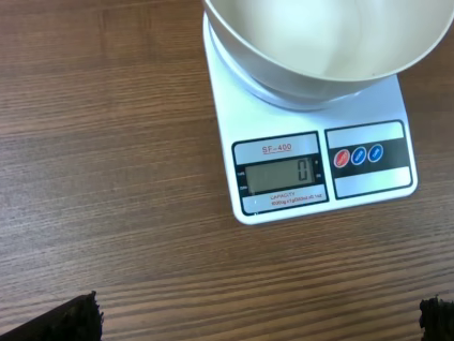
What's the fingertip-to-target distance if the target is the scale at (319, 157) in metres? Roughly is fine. Roughly 0.19 metres.
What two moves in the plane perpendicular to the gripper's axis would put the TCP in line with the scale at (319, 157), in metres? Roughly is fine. Right: 0.04 metres, then down: 0.02 metres.
